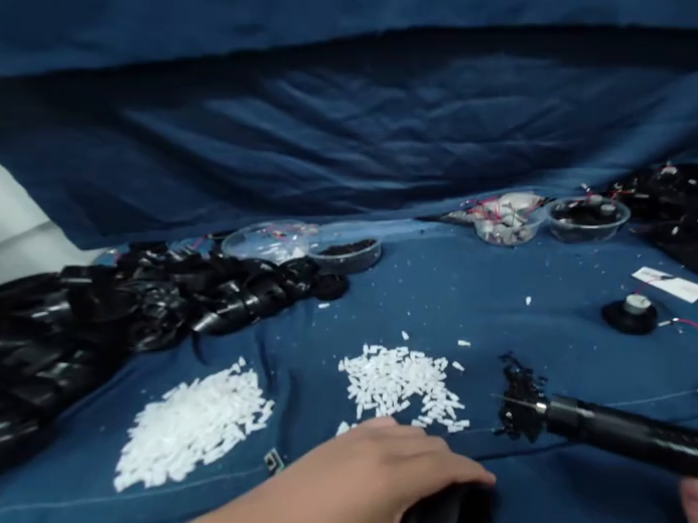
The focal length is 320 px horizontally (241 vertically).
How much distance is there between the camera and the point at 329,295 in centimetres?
50.6

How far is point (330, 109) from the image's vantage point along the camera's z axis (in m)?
0.447

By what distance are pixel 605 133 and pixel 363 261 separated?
55.2cm

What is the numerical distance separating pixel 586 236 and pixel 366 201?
0.410 meters

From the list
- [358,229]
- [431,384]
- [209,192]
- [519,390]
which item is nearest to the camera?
[519,390]

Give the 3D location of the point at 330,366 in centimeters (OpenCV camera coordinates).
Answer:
(-1.5, 15.3, 39.5)

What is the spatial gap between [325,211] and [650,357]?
560 mm

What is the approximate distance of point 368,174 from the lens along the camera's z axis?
21.48 inches

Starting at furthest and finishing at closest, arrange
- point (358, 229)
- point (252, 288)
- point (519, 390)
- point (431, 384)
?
1. point (358, 229)
2. point (252, 288)
3. point (431, 384)
4. point (519, 390)

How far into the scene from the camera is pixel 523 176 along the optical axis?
0.552 m

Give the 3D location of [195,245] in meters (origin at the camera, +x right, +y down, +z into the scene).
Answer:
(-0.278, -0.049, 0.695)

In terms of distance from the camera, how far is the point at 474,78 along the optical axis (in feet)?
1.293

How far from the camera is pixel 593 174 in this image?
53.3cm

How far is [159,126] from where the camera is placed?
0.473 m

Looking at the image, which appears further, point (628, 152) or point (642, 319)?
point (628, 152)

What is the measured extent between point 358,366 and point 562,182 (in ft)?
1.902

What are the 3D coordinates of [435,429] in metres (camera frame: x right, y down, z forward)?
(0.081, 0.201, 0.306)

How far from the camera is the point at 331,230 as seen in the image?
0.670 m

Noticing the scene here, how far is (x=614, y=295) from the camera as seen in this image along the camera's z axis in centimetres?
37.0

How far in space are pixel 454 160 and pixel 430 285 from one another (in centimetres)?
29.8

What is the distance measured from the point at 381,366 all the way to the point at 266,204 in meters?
0.405

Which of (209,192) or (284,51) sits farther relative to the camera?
(209,192)
